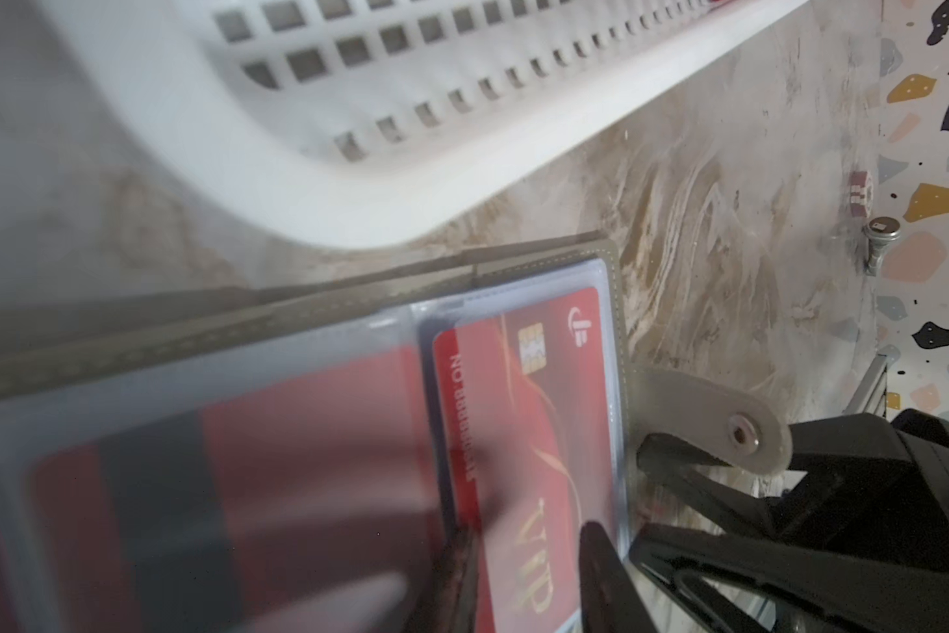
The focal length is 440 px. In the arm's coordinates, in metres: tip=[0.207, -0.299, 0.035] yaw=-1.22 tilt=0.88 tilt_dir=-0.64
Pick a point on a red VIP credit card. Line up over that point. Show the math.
Red VIP credit card: pixel (533, 434)
Spot straight below the gripper: (484, 521)
Error right in the image ≈ 0.017 m
Error up in the image ≈ 0.016 m
Image right, in the arm's axes = (cos(yaw), sin(yaw)) = (cos(-1.22), sin(-1.22)) = (0.344, -0.939)
Image up, in the arm's axes = (-sin(yaw), cos(yaw)) = (0.939, 0.344)
Move = error right × image right + error up × image up = 0.017 × (0.344, -0.939) + 0.016 × (0.939, 0.344) = (0.021, -0.010) m
Target = tip + move = (0.207, -0.299) + (0.021, -0.010) = (0.228, -0.309) m
Length of the move = √(0.021² + (-0.010)²) = 0.023 m
Lined up to begin with (within 0.02 m)? 0.023 ≥ 0.02, so no
